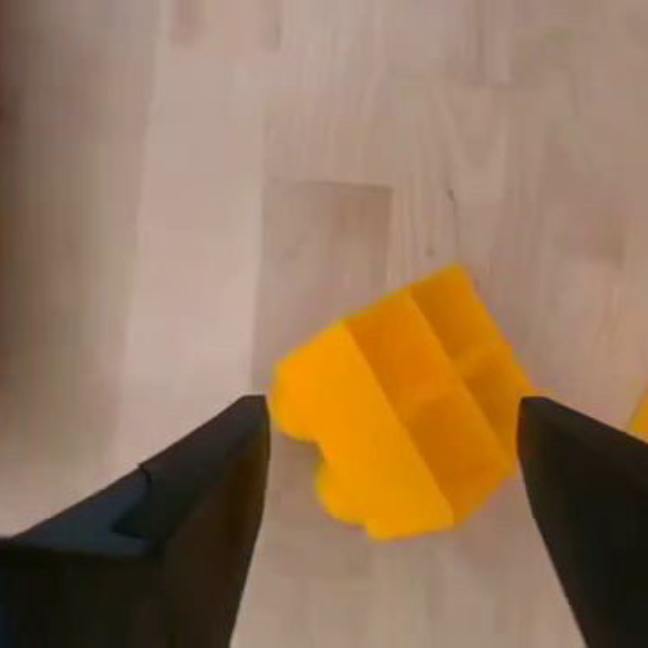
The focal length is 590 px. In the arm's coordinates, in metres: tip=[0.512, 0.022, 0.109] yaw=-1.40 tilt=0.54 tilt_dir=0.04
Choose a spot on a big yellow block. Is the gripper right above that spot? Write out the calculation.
Big yellow block: at (400, 389)
Spot straight below the gripper: (368, 433)
Offset right in the picture ≈ 0.009 m
Offset up in the picture ≈ 0.012 m
Picture right, in the arm's axes = (cos(yaw), sin(yaw)) = (cos(-1.40), sin(-1.40)) = (0.170, -0.985)
Picture up, in the arm's axes = (-sin(yaw), cos(yaw)) = (0.985, 0.170)
Move = offset right × picture right + offset up × picture up = 0.009 × (0.170, -0.985) + 0.012 × (0.985, 0.170) = (0.013, -0.007) m
New position = tip + move = (0.512, 0.022) + (0.013, -0.007) = (0.525, 0.015) m
Distance to move = √(0.013² + (-0.007)²) = 0.015 m
Lined up (within 0.02 m)? 0.015 < 0.02, so yes
